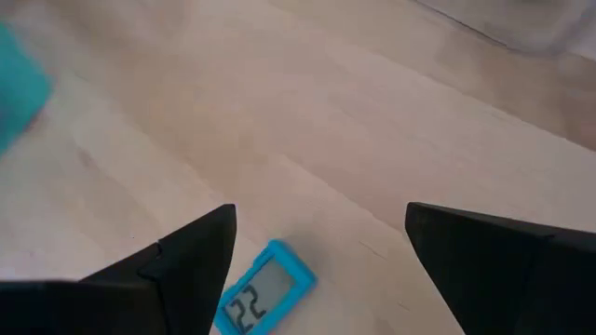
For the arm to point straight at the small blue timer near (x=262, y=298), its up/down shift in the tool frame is 8.1cm down.
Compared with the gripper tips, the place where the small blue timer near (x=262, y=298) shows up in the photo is lower.
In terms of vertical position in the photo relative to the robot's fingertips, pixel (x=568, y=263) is further down.
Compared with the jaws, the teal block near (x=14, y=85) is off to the left.
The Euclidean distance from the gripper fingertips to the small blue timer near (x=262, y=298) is 9.8cm.
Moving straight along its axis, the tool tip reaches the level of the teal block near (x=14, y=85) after 17.2cm.
